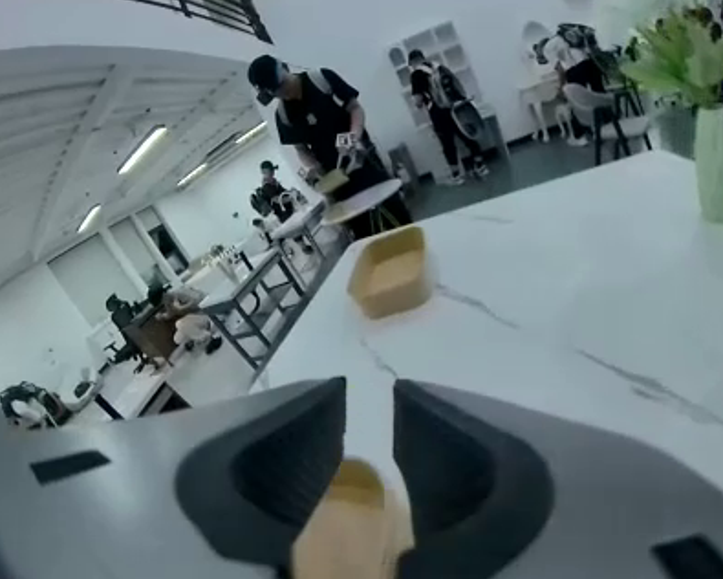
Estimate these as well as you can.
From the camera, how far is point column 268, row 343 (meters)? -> Estimated at 2.02 meters.
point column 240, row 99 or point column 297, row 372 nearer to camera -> Looks like point column 297, row 372.
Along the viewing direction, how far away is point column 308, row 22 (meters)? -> Point column 308, row 22 sits about 2.52 meters away.
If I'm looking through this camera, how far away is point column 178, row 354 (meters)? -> Estimated at 3.33 meters.
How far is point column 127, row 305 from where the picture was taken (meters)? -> Looks like 3.21 meters.
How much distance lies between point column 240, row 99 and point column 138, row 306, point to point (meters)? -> About 3.37 meters apart.
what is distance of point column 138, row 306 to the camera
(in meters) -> Its depth is about 3.30 meters.
